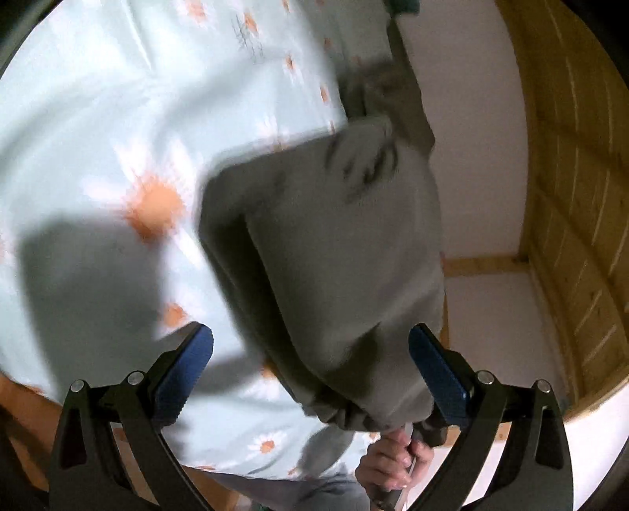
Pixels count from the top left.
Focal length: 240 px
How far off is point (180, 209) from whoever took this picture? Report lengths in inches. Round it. Roughly 4 inches.
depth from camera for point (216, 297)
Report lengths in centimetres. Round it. Roughly 12 centimetres.
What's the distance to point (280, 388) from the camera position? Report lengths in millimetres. Roughly 188 millimetres.
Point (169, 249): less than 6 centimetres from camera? No.
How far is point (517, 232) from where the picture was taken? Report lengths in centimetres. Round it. Roughly 114 centimetres.
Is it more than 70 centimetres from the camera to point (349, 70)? No.
